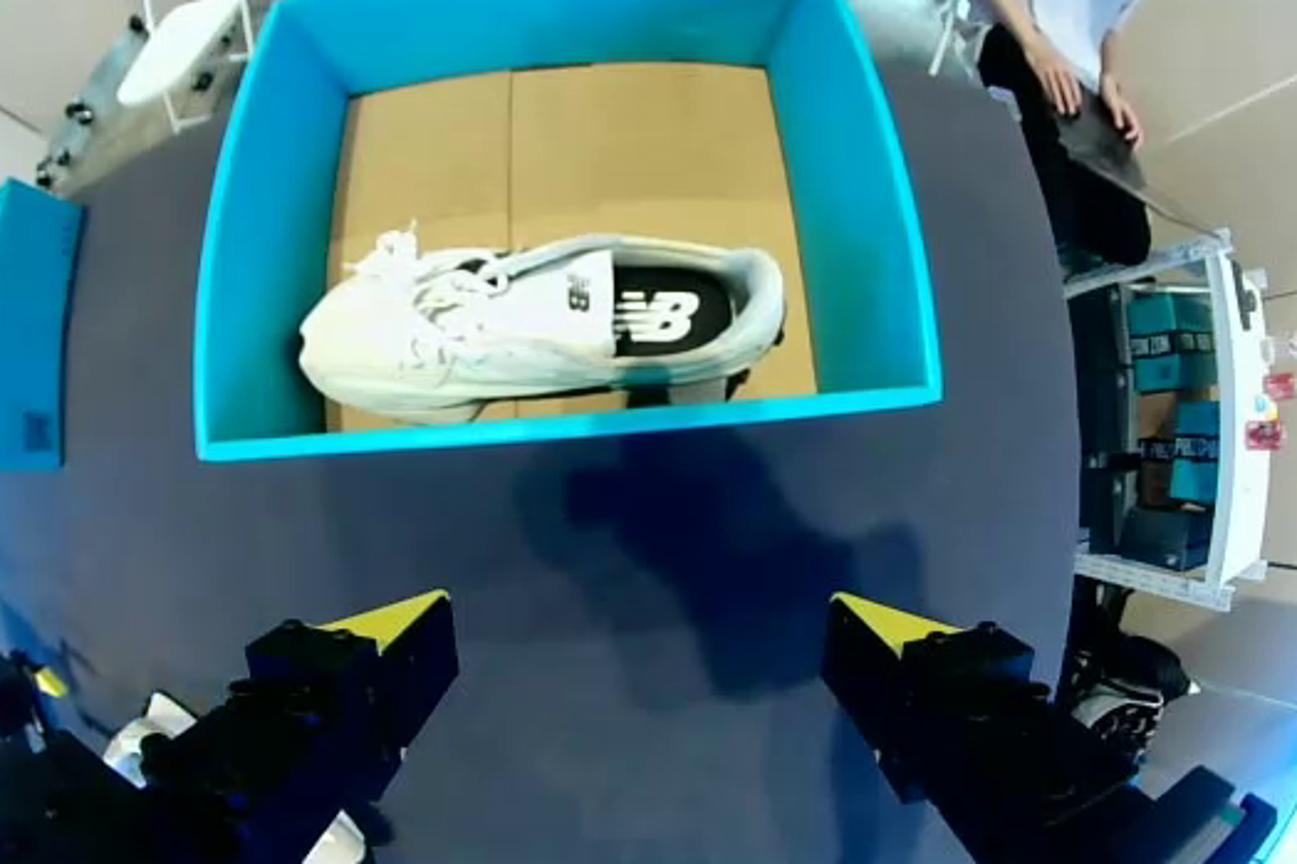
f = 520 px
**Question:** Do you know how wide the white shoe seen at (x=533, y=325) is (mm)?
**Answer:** about 75 millimetres

